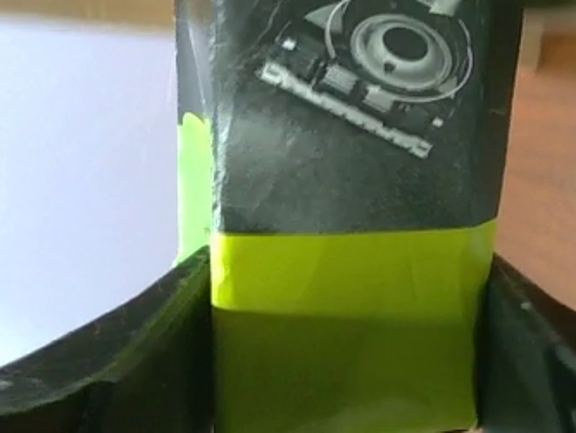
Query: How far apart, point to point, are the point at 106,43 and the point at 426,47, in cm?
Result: The distance is about 67.1 centimetres.
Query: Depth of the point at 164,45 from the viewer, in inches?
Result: Approximately 29.3 inches.
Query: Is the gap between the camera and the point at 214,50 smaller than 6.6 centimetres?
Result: Nope.
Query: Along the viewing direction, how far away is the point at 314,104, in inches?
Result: 4.1 inches.
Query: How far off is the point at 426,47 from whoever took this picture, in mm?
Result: Roughly 102 millimetres from the viewpoint.
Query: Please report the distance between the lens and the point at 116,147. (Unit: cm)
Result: It's roughly 75.5 centimetres from the lens.
